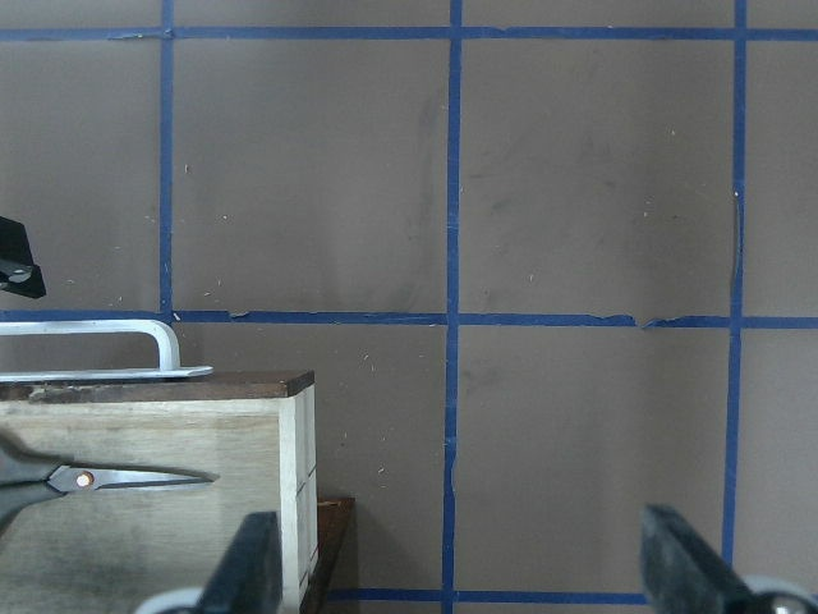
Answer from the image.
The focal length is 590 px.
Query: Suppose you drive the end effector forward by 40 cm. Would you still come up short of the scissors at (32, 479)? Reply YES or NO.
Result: NO
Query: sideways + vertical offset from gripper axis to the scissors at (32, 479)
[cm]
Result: 24.5 cm to the left, 6.7 cm down
